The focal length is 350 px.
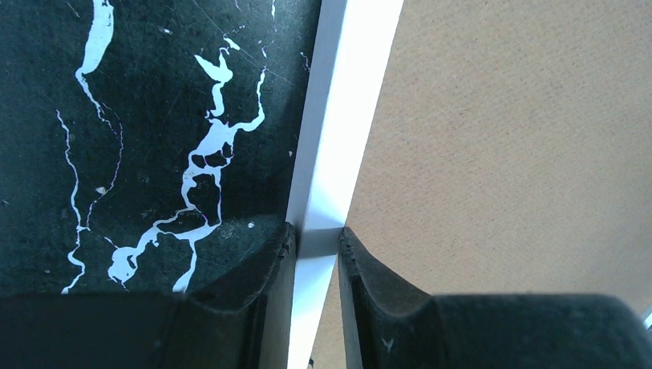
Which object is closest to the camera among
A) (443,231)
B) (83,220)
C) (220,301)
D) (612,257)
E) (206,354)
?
(206,354)

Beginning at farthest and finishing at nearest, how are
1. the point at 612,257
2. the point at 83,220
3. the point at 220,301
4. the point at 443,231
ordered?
the point at 612,257 > the point at 443,231 > the point at 83,220 > the point at 220,301

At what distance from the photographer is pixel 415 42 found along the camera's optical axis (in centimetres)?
11.9

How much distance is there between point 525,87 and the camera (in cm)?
14.3

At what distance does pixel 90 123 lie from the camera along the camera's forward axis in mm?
119

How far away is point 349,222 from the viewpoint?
15.0 centimetres

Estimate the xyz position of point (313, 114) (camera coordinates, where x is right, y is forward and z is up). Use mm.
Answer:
(-4, 122, 24)

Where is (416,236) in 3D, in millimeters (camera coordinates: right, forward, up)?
(43, 166, -25)

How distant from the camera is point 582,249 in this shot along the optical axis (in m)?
0.219

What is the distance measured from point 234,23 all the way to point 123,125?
53 mm

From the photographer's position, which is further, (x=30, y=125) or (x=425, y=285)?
(x=425, y=285)

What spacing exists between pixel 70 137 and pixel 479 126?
0.156 metres

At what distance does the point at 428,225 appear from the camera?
0.165 meters

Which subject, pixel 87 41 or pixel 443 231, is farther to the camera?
pixel 443 231

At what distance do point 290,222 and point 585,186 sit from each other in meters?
0.163

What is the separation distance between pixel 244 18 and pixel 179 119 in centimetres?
4.3

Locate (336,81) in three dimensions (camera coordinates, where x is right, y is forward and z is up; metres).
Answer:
(0.003, 0.110, 0.032)

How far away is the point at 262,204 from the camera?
15.6 cm

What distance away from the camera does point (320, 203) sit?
13.2cm

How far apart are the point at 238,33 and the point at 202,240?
89mm

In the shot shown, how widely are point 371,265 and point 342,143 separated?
0.045 meters

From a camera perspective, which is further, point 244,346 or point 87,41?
point 87,41

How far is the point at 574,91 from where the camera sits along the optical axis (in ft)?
0.499
